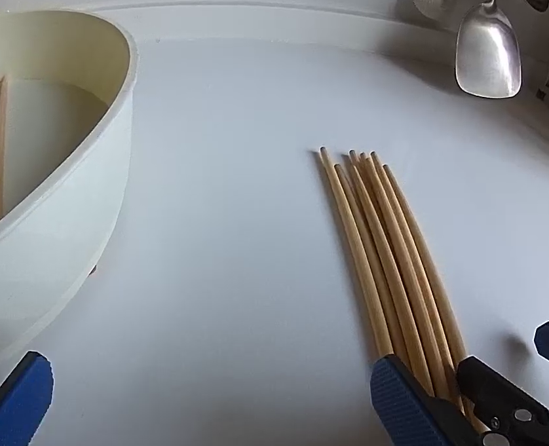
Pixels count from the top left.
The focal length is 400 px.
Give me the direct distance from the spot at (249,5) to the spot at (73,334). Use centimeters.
Looks like 34.6cm.
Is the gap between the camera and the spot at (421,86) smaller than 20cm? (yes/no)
no
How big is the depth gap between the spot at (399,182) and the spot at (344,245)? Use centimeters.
It's 4.4cm farther away.
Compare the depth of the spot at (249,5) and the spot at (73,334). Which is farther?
The spot at (249,5) is more distant.
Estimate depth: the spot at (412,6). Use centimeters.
Close to 38.3cm.
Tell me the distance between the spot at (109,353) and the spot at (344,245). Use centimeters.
Roughly 13.0cm.
